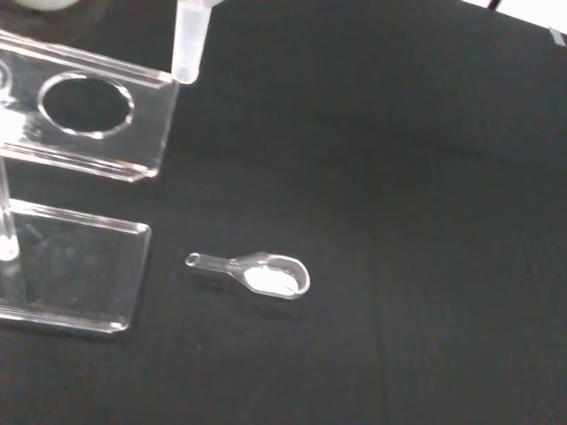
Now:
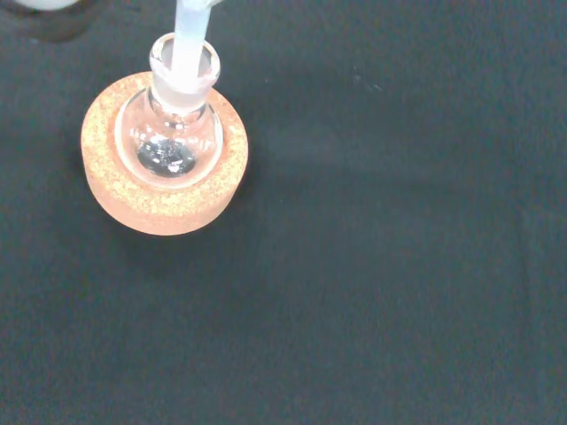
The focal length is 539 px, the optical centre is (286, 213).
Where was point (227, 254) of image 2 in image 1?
out of view
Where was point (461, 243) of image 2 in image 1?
out of view
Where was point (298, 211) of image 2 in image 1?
out of view
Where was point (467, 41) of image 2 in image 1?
[354, 376]
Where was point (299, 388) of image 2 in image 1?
out of view
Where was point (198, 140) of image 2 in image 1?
out of view
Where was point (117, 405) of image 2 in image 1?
out of view
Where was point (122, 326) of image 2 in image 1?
out of view
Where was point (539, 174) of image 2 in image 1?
out of view
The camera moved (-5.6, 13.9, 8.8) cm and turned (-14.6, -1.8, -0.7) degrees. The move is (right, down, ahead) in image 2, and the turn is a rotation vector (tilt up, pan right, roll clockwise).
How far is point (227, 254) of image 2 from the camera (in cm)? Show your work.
In image 1: out of view, so can't triangulate
Depth ~ 28.2 cm
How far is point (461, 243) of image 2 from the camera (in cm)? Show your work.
In image 1: out of view, so can't triangulate
Depth ~ 32.5 cm
